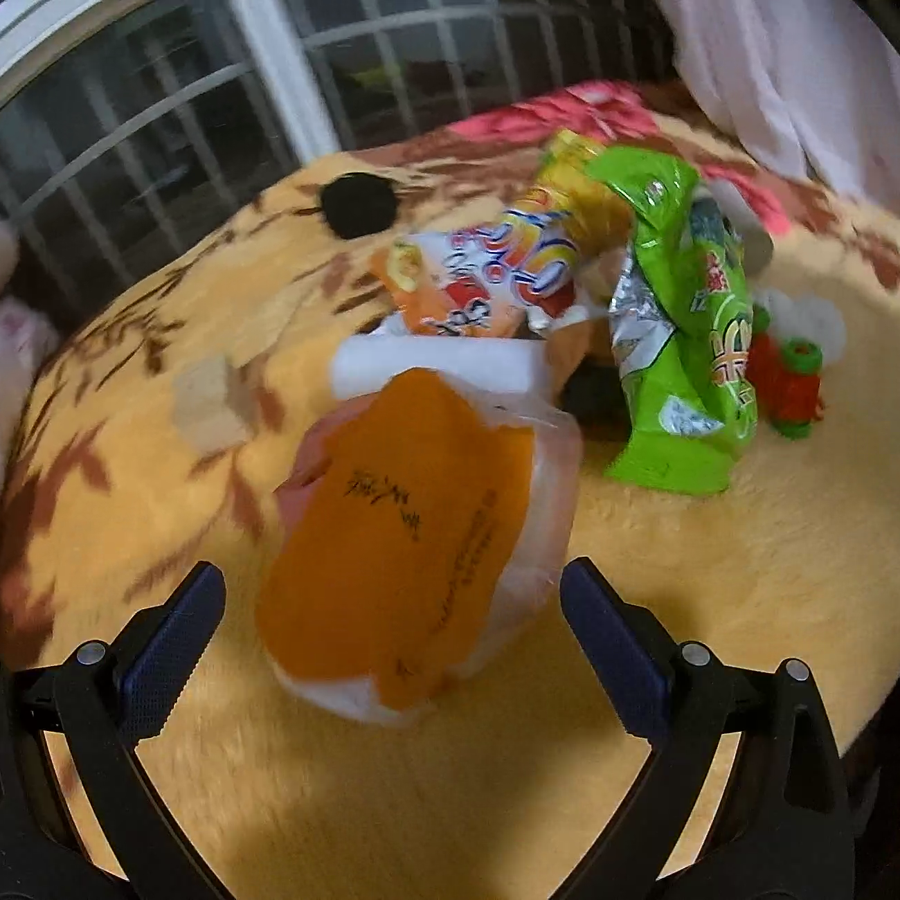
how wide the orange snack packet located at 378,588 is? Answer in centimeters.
about 5.8 cm

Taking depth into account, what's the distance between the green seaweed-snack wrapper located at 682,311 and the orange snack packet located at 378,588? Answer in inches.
about 4.6 in

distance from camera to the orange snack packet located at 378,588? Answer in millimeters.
about 101 mm

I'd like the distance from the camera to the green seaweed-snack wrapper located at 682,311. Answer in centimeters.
about 10.1 cm

